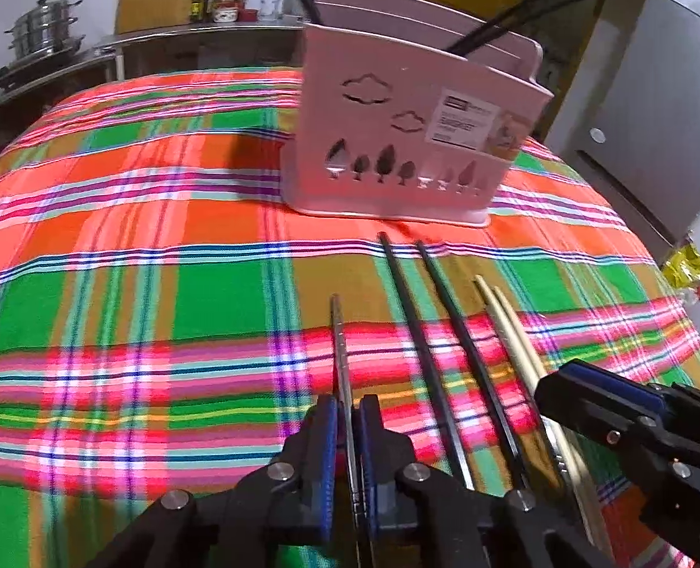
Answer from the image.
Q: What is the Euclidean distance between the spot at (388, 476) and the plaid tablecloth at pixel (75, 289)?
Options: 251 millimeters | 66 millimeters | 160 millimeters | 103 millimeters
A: 160 millimeters
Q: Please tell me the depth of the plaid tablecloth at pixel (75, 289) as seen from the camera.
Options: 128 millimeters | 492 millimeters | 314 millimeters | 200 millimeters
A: 128 millimeters
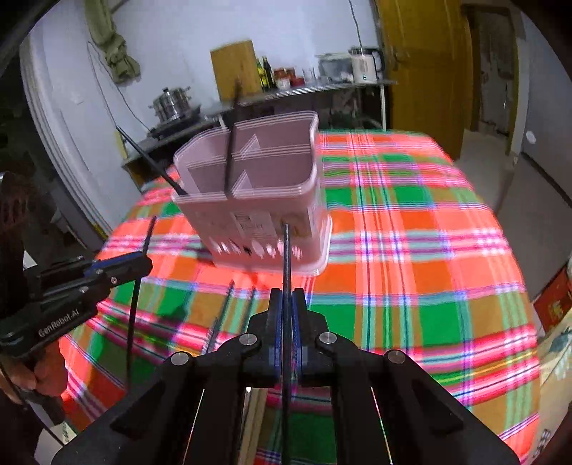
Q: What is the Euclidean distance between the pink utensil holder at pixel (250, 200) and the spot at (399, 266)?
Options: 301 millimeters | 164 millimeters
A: 164 millimeters
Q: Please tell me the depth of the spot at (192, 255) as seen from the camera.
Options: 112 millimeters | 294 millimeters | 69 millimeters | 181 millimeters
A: 294 millimeters
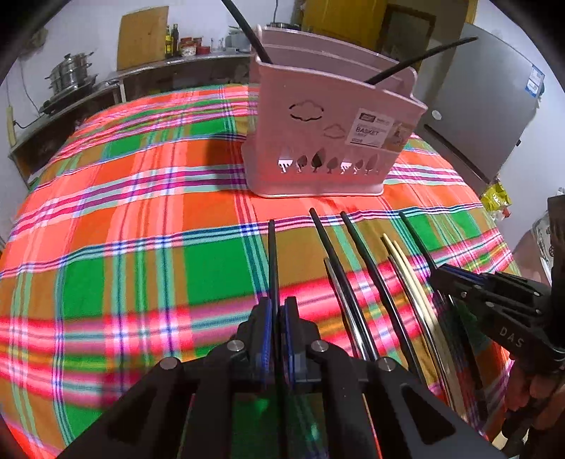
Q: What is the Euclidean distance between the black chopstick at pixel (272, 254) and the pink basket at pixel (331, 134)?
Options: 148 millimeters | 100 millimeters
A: 100 millimeters
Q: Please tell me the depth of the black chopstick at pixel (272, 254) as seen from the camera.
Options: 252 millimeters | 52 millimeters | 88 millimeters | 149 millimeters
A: 149 millimeters
